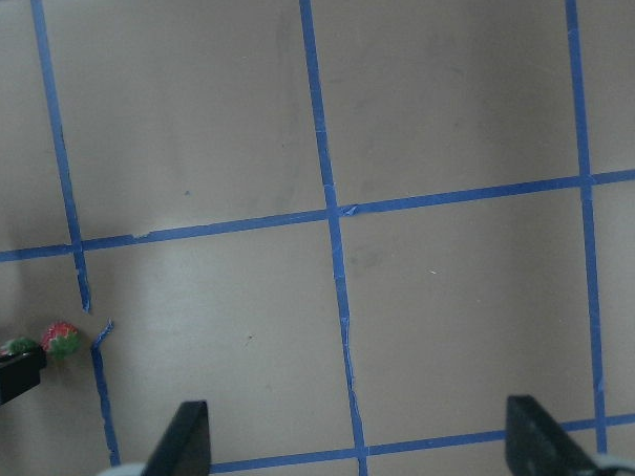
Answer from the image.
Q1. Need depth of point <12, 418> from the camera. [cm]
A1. About 48.0 cm

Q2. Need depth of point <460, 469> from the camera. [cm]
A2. About 48.3 cm

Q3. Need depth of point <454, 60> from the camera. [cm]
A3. About 43.5 cm

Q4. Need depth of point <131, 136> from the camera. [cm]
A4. About 44.6 cm

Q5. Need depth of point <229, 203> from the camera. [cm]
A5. About 45.2 cm

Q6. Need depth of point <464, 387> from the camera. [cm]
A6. About 47.2 cm

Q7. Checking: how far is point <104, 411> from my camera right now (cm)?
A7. About 47.8 cm

